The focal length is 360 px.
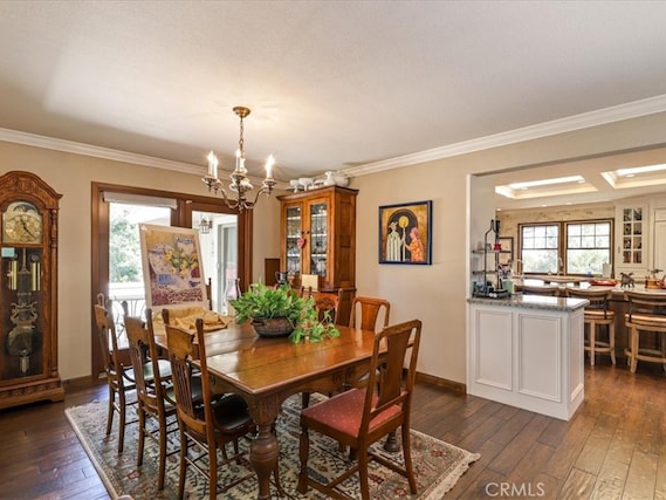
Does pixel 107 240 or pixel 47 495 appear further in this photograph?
pixel 107 240

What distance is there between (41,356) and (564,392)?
4685 mm

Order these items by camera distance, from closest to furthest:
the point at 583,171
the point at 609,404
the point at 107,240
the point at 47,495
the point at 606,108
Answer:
the point at 47,495
the point at 606,108
the point at 609,404
the point at 107,240
the point at 583,171

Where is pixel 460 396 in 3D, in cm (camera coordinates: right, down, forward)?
(127, 146, 354)

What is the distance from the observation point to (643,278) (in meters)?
6.30

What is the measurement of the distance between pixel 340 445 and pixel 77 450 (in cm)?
185

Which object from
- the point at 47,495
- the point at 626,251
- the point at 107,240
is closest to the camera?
the point at 47,495

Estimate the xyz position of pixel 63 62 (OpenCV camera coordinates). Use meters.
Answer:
(-1.59, -1.11, 2.16)

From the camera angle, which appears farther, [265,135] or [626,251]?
[626,251]

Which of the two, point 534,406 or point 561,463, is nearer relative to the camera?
point 561,463

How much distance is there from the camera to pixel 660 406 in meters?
3.17

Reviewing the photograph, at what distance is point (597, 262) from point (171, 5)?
827 cm

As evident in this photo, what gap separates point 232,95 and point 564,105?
248cm

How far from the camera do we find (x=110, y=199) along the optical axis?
3968 mm

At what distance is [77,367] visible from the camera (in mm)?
3779

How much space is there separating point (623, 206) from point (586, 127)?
5.06m

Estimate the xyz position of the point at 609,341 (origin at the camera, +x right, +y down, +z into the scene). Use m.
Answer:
(3.56, 1.18, 4.53)

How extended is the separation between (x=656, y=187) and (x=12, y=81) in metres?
8.04

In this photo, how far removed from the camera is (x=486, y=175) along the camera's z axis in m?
3.69

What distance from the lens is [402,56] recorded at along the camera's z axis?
2.04 m

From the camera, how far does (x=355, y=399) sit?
2.23 meters

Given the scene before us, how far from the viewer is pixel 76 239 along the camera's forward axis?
378cm

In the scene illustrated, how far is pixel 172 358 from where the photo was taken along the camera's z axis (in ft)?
6.41
